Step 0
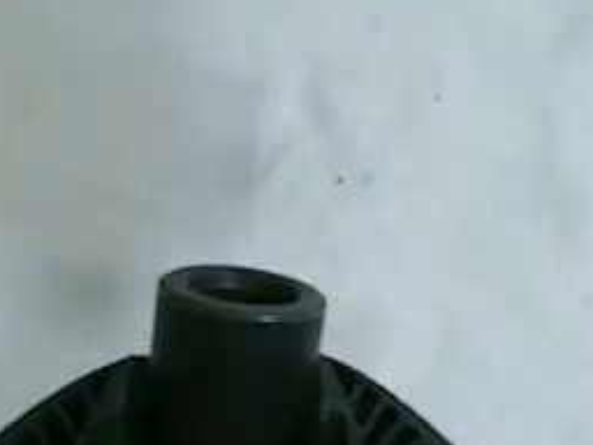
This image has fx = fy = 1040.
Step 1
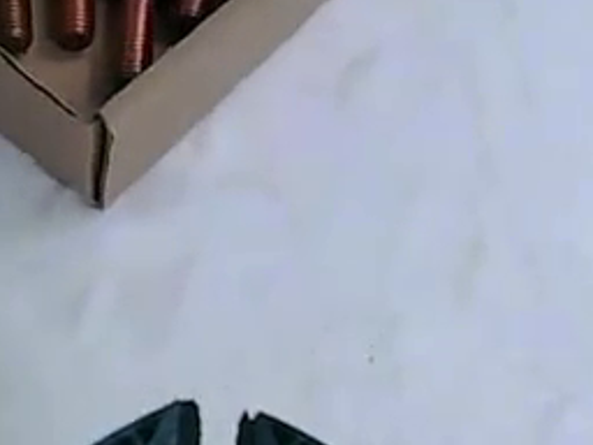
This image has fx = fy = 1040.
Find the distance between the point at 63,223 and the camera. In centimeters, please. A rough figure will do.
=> 25
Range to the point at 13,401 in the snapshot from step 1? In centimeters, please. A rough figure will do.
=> 23
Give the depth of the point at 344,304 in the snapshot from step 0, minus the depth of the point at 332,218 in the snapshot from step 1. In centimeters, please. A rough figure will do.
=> -11
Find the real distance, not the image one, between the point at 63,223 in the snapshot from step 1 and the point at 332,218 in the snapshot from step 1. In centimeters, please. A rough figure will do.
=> 7
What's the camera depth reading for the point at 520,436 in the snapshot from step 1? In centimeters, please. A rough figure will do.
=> 25
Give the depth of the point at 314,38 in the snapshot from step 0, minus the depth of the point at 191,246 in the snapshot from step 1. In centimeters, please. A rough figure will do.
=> -11
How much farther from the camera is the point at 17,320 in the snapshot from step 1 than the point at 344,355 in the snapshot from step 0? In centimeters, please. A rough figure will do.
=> 8
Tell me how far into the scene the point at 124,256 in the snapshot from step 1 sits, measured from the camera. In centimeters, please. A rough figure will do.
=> 25
